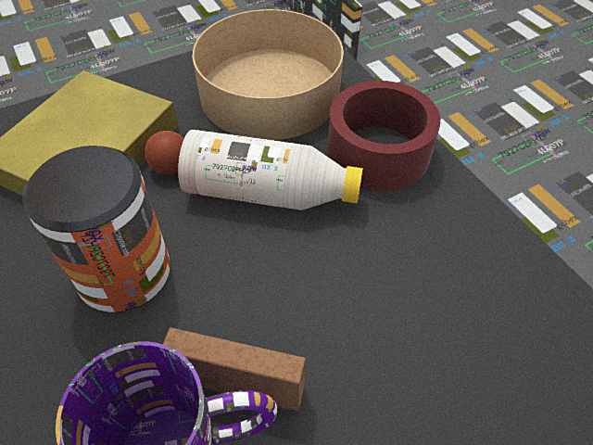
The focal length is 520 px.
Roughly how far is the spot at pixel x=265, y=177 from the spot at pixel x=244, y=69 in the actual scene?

208 mm

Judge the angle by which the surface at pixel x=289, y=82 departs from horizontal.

0°

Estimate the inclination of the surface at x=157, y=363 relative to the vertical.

2°

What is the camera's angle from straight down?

38°

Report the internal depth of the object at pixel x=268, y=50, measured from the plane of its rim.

48 mm

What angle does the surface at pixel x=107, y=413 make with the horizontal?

85°

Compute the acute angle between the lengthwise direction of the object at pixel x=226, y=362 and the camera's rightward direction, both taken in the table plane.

13°

